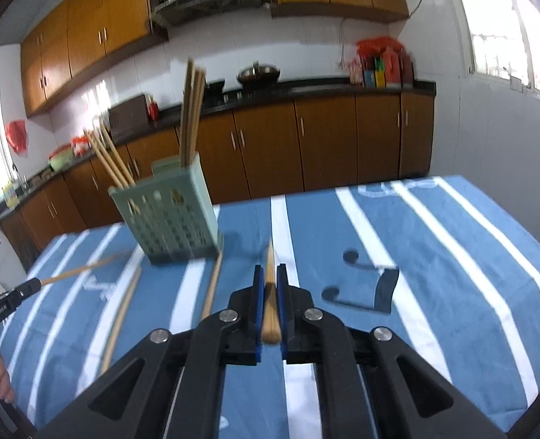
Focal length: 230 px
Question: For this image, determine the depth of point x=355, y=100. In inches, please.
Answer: 49.2 in

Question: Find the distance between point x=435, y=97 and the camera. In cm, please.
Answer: 121.7 cm

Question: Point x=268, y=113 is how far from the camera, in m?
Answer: 1.268 m

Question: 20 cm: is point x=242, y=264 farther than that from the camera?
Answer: yes

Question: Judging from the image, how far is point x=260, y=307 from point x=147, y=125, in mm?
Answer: 1776 mm

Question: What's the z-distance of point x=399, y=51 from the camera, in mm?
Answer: 1213 mm

